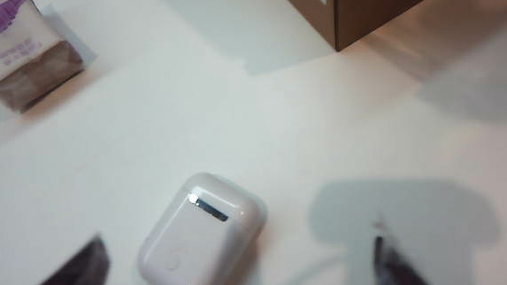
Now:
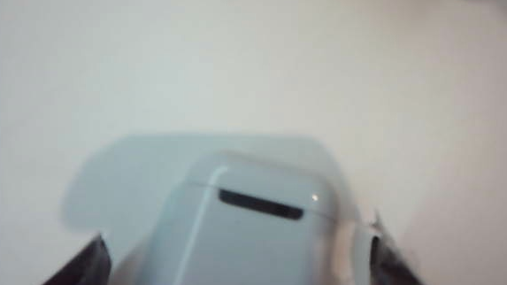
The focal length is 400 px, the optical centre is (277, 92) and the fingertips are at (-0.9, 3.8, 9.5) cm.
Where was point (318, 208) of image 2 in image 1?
[239, 219]
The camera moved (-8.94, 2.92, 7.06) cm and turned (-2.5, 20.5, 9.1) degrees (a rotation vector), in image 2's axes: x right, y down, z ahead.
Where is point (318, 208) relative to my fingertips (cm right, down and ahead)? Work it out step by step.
Match in image 1: (239, 219)
Lens distortion: small
Without the rotation = (239, 219) rotated by (2.5, -20.5, -9.1) degrees = (107, 228)
Shift in x = 107 - 318 = -211 px
Pixels from centre = 107 - 277 = -170 px
Depth = (focal length · move right - pixels from centre · move ahead) / shift = (400 · (-8.94) - (-170) · 7.06) / (-211) = (-3576 - (-1200.2)) / (-211) = -2375.8 / (-211) = 11.3 cm
Right of the camera = (x - centre x) · depth / focal length = (318 - 277) · 11.3 / 400 = 1.2 cm
Down from the camera = (y - centre y) · depth / focal length = (208 - 92) · 11.3 / 400 = 3.3 cm
Offset = (right, down, depth) - fingertips = (1.2, 3.3, 11.3) - (-0.9, 3.8, 9.5) = (2.1, -0.5, 1.8) cm
Between the fingers? no
